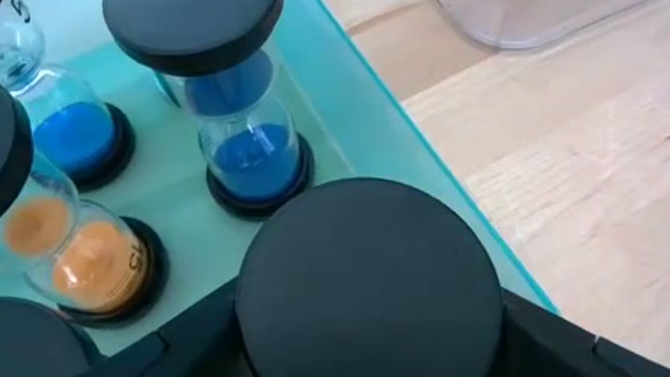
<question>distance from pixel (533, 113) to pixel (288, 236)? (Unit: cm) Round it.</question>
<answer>~18 cm</answer>
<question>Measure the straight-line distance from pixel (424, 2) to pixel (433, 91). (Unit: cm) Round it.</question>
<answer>~6 cm</answer>
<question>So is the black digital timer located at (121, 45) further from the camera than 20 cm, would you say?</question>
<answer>Not in view</answer>
